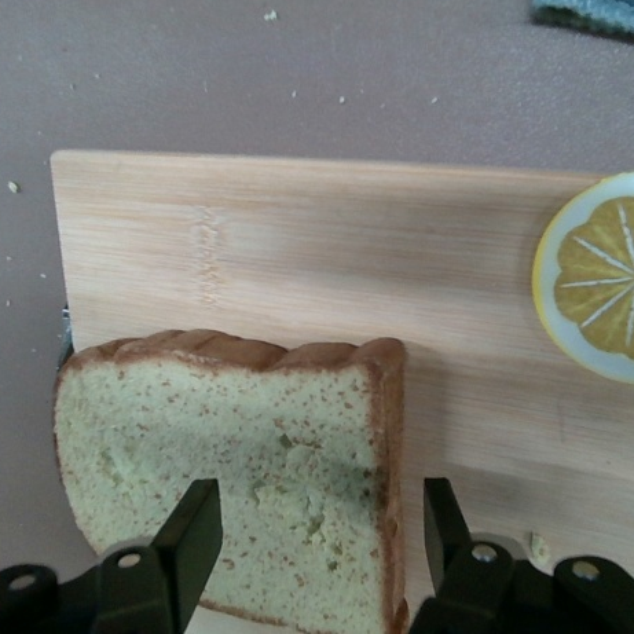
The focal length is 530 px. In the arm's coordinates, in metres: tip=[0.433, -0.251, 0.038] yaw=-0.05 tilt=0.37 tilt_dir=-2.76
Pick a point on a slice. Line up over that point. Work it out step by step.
Slice: at (296, 431)
Going straight down, the gripper lands at: (334, 479)
Error right in the picture ≈ -0.013 m
Error up in the picture ≈ 0.015 m
Picture right, in the arm's axes = (cos(yaw), sin(yaw)) = (cos(-0.05), sin(-0.05)) = (0.999, -0.050)
Picture up, in the arm's axes = (-sin(yaw), cos(yaw)) = (0.050, 0.999)
Move = error right × picture right + error up × picture up = -0.013 × (0.999, -0.050) + 0.015 × (0.050, 0.999) = (-0.012, 0.016) m
Target = tip + move = (0.433, -0.251) + (-0.012, 0.016) = (0.421, -0.235) m
Length of the move = √((-0.012)² + 0.016²) = 0.02000 m
Lined up already (within 0.02 m)? 0.02000 ≥ 0.02, so no
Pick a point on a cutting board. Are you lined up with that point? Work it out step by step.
Cutting board: at (288, 252)
Going straight down, the gripper lands at: (334, 479)
Error right in the picture ≈ -0.022 m
Error up in the picture ≈ 0.071 m
Picture right, in the arm's axes = (cos(yaw), sin(yaw)) = (cos(-0.05), sin(-0.05)) = (0.999, -0.050)
Picture up, in the arm's axes = (-sin(yaw), cos(yaw)) = (0.050, 0.999)
Move = error right × picture right + error up × picture up = -0.022 × (0.999, -0.050) + 0.071 × (0.050, 0.999) = (-0.018, 0.072) m
Target = tip + move = (0.433, -0.251) + (-0.018, 0.072) = (0.415, -0.179) m
Length of the move = √((-0.018)² + 0.072²) = 0.074 m
Lined up (within 0.02 m)? 0.074 ≥ 0.02, so no
